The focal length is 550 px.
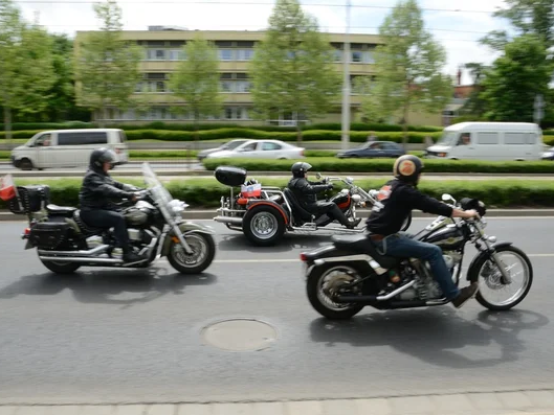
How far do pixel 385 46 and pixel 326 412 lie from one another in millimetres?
37298

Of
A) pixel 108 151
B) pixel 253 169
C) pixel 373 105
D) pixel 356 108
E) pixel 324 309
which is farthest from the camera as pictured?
pixel 356 108

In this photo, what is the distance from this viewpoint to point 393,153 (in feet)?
102

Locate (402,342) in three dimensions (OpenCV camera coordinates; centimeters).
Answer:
(120, 129, 526)

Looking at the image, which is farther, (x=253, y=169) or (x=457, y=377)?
(x=253, y=169)

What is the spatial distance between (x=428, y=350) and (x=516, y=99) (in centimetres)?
4800

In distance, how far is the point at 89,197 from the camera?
7164 mm

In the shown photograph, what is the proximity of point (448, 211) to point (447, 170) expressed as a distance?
1888 centimetres

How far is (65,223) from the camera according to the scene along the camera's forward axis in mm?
7209

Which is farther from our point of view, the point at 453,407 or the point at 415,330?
the point at 415,330

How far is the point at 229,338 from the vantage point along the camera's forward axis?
5349 millimetres

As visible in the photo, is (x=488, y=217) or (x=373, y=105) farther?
(x=373, y=105)

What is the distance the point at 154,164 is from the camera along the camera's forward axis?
24958 millimetres

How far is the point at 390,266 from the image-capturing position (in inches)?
217

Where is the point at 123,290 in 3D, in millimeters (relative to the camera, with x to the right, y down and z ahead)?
(-1944, 1044, 6920)

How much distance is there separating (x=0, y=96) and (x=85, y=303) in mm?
32838

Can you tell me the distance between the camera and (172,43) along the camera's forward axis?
66065 millimetres

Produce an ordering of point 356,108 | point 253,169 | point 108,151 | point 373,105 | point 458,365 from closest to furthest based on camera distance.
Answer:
1. point 458,365
2. point 108,151
3. point 253,169
4. point 373,105
5. point 356,108

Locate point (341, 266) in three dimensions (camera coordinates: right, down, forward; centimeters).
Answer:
(67, 60, 563)

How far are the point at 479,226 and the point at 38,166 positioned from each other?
2271 cm

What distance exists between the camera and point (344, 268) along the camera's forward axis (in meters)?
5.63

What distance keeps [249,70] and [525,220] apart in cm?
3155

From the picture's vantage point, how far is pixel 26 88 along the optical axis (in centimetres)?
3577
